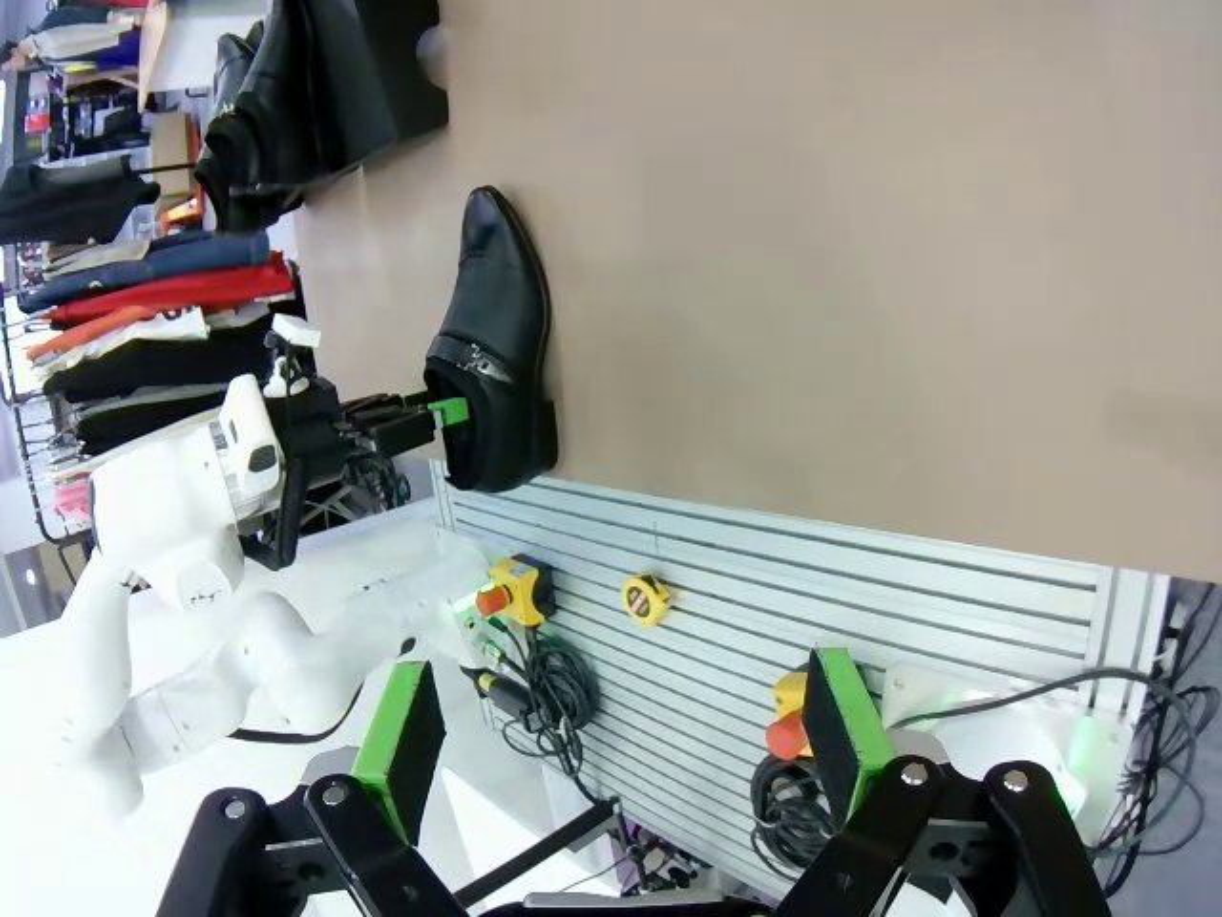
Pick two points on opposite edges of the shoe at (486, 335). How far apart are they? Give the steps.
Real size ~ 27.9 cm
Edge pixels: (480, 188), (494, 491)
Size in the image = sqrt((494 - 480)**2 + (491 - 188)**2) = 303 px
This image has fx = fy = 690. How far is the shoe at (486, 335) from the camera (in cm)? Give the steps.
Depth = focal length * real size / size in the image = 690 * 27.9 / 303 = 63.5 cm
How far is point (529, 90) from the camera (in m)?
0.539
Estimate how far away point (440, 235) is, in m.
0.700
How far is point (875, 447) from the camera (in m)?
0.410
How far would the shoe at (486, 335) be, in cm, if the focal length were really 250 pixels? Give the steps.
Depth = focal length * real size / size in the image = 250 * 27.9 / 303 = 23.0 cm
